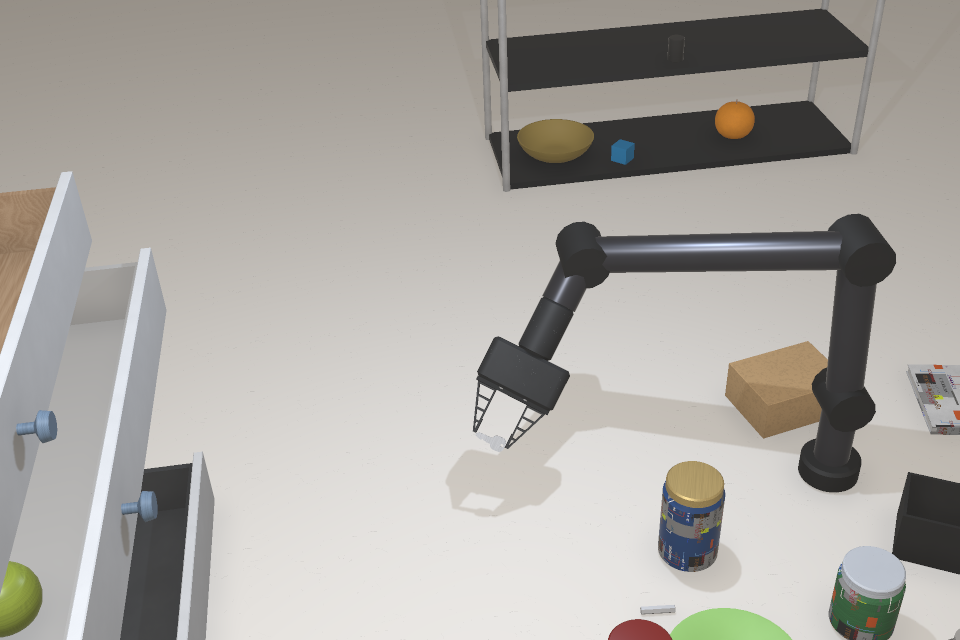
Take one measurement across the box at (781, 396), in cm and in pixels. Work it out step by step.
True span ≈ 11.9 cm
Edges: (769, 352), (791, 429)
Span in pixels = √((791 - 769)² + (429 - 352)²) = 80 px
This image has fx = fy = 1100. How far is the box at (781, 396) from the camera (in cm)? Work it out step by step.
Distance = focal length · true span / span in pixels = 1100 · 11.9 / 80 = 163.6 cm
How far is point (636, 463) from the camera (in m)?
1.54
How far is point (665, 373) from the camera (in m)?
1.70
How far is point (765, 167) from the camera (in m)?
2.22
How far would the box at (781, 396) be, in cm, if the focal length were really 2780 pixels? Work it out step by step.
Distance = focal length · true span / span in pixels = 2780 · 11.9 / 80 = 413.5 cm
